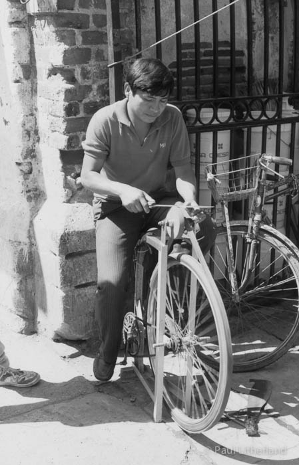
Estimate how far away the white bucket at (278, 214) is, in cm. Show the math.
Edges: (282, 195), (281, 231)
Actual size ≈ 25.9 cm
Size in pixels = √((282 − 281)² + (231 − 195)²) = 36 px
Focal length ≈ 630 px
Distance = focal length × actual size / size in pixels = 630 × 25.9 / 36 = 453.2 cm
